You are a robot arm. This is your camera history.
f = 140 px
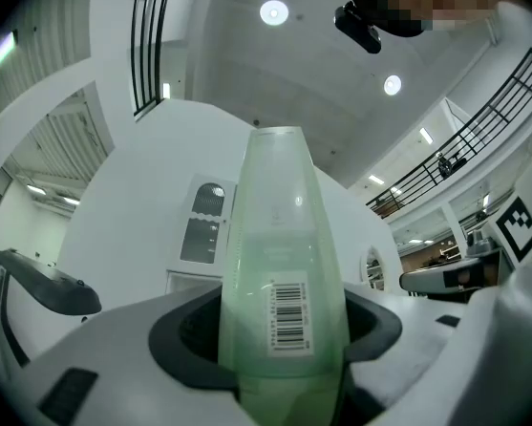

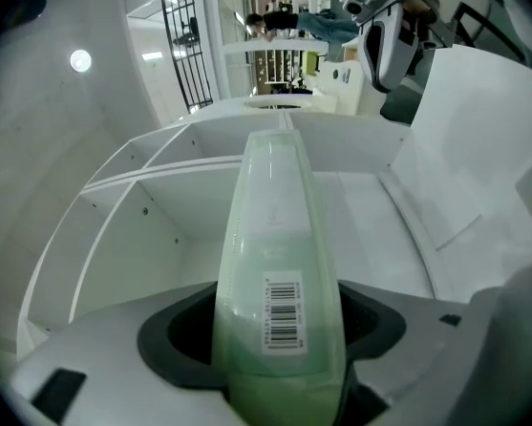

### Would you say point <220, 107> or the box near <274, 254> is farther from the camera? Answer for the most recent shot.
point <220, 107>

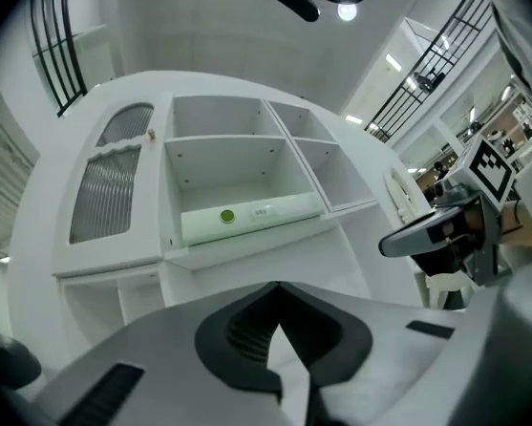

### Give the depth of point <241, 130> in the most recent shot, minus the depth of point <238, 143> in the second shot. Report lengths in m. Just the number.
0.24

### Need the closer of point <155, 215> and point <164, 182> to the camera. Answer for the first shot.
point <155, 215>

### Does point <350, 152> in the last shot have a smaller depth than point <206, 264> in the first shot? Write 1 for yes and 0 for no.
0

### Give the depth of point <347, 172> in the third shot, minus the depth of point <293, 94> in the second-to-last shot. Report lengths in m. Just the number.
-1.05

